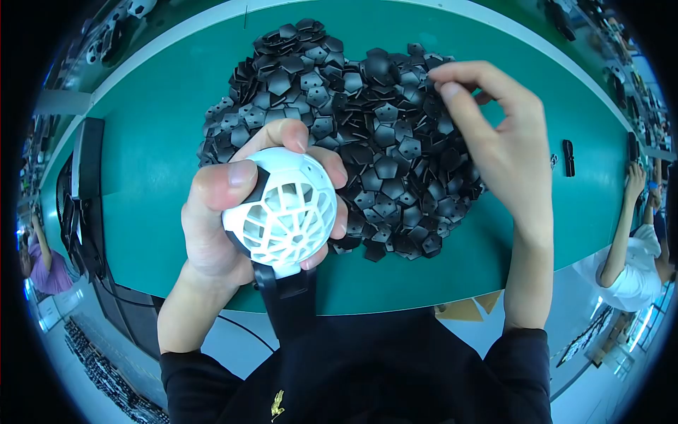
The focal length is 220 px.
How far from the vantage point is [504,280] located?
8.44 inches

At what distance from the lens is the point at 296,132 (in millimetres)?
98

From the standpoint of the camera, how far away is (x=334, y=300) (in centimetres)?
21.1

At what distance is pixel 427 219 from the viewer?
7.23 inches

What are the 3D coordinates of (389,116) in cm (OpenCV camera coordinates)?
(3.0, -8.2, 16.4)

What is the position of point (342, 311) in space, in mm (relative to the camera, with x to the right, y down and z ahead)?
(-11, 102, 214)

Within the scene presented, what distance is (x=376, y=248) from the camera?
200 mm

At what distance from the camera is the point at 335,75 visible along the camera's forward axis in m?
0.154

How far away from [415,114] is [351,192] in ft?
0.287

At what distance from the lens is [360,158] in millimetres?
169

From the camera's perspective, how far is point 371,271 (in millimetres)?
206

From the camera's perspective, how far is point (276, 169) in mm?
88

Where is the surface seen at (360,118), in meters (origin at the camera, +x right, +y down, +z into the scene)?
(0.006, -0.077, 0.160)
